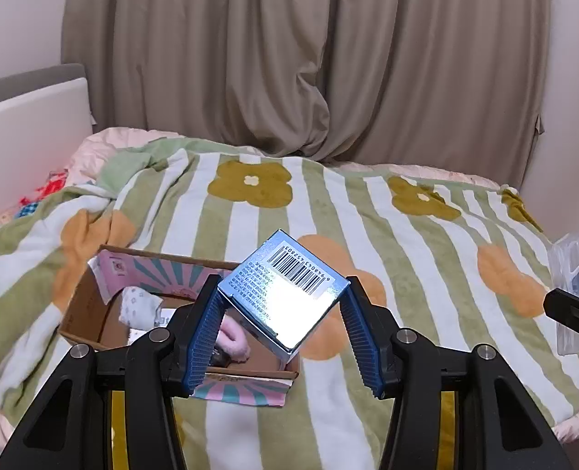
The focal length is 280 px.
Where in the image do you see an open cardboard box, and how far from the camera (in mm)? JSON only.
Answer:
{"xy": [91, 311], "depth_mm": 343}

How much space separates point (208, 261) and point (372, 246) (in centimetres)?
39.7

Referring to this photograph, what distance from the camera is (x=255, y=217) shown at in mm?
672

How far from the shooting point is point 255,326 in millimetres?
94

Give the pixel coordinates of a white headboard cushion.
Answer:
(18, 142)

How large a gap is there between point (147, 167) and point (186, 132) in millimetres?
343

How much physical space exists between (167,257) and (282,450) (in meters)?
0.319

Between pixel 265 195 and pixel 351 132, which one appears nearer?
pixel 265 195

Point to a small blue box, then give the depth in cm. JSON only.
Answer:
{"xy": [284, 293], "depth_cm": 9.9}

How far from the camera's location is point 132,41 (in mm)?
808

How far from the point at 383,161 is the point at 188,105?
0.857m

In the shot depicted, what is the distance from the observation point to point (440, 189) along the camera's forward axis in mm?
938

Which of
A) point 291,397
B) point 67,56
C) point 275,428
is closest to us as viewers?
point 275,428

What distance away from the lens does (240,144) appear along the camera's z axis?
109.0 centimetres

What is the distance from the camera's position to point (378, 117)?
1025mm

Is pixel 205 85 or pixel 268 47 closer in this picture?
pixel 268 47

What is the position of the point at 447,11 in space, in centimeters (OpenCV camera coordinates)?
(65.7, -88.6, 73.3)

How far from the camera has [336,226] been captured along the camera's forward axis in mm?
696

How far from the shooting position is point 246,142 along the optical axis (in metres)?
1.068

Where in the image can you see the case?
(575, 270)

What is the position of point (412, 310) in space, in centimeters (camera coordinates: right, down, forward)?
(23.9, 15.2, 50.0)
